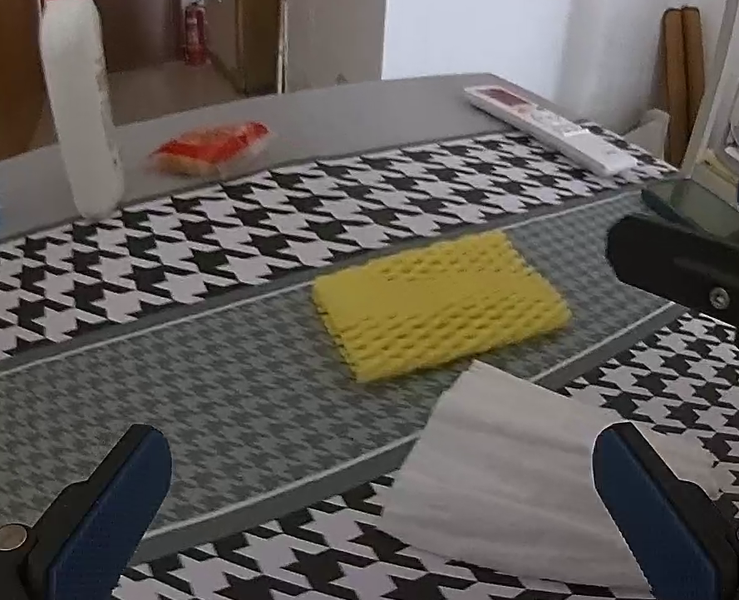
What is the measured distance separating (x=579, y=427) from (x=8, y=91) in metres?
2.576

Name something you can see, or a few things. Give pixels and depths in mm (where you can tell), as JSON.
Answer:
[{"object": "yellow foam net", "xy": [444, 307]}, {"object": "white ribbed foam sheet", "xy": [510, 482], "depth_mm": 170}]

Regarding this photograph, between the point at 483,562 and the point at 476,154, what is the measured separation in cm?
32.2

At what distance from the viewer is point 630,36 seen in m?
1.649

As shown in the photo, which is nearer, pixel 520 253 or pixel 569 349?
pixel 569 349

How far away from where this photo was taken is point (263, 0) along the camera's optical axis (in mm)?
2331

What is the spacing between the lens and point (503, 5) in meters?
1.339

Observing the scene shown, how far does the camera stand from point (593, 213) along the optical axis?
1.109 feet

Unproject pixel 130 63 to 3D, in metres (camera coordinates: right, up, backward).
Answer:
(-1.739, 1.681, -3.114)

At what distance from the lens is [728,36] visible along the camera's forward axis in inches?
36.66

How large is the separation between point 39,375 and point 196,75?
3.298 meters

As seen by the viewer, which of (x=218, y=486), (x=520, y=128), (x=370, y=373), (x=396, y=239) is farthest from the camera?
(x=520, y=128)

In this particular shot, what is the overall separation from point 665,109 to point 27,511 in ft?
8.600

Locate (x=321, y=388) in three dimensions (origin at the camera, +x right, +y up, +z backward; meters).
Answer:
(-0.020, -0.037, -0.213)

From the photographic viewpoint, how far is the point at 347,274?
24.7 cm

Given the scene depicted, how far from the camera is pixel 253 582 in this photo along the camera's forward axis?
0.483ft

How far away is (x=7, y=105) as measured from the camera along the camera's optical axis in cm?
175.7

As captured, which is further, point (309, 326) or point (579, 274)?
point (579, 274)
